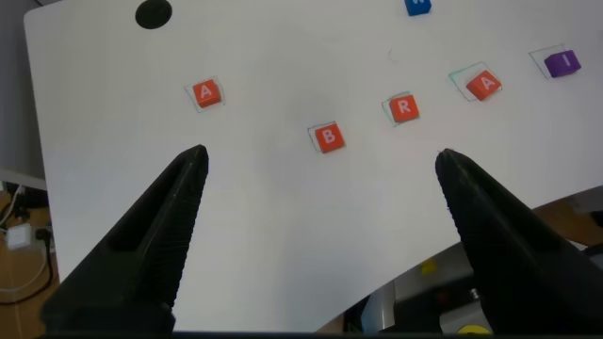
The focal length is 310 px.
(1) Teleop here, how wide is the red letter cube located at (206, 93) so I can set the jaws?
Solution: 3.3 centimetres or so.
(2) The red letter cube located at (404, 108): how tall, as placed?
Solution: It's 1.5 centimetres tall.
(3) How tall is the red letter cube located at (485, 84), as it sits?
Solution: I'd say 1.6 centimetres.
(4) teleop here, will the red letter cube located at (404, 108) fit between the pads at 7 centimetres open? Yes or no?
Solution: yes
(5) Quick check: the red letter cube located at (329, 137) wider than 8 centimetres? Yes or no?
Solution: no
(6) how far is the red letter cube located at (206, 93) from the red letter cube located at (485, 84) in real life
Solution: 37.8 centimetres or so.
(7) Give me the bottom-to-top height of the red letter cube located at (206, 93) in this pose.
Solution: It's 1.5 centimetres tall.
